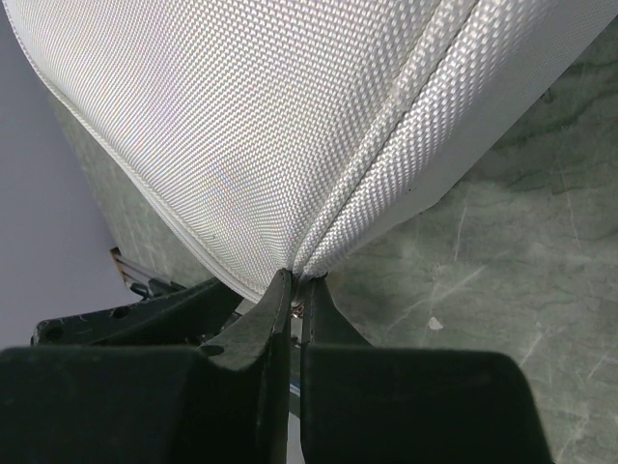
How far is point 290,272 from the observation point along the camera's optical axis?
0.135m

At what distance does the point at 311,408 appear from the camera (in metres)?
0.031

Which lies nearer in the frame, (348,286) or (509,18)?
(509,18)

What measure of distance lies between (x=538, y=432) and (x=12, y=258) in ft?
2.706

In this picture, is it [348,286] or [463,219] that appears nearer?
[463,219]

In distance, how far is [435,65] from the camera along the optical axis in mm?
80

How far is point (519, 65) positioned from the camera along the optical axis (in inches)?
3.44

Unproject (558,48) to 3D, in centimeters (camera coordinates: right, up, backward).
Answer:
(6.4, 4.8, -9.9)

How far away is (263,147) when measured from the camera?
0.110m

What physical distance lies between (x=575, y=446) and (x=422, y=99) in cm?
20.5

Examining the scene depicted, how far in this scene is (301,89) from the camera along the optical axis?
95mm

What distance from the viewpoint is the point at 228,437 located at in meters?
0.047

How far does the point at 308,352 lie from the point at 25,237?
0.807m

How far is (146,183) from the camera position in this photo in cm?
15.5

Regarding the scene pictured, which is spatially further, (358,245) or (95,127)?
(95,127)

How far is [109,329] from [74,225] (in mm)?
611

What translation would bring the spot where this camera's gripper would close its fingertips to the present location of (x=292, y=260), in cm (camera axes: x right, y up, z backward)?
(-0.3, 0.8, 2.0)

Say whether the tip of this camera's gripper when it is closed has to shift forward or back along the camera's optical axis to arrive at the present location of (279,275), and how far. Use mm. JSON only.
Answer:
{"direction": "back", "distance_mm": 18}

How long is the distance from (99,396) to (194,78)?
0.098m

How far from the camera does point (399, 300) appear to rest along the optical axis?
236 mm

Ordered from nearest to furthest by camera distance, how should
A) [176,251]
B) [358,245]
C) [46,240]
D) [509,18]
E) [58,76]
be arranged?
[509,18] → [358,245] → [58,76] → [176,251] → [46,240]

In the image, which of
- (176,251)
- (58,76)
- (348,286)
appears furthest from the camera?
(176,251)

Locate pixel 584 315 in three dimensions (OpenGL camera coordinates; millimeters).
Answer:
(114, -36, -159)

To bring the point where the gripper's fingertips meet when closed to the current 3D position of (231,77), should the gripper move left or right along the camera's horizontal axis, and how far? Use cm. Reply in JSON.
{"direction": "left", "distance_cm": 1.8}

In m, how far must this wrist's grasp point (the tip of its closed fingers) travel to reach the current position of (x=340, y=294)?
0.133

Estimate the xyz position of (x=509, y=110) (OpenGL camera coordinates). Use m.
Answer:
(0.058, 0.036, -0.114)

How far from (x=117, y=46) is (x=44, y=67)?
53 millimetres
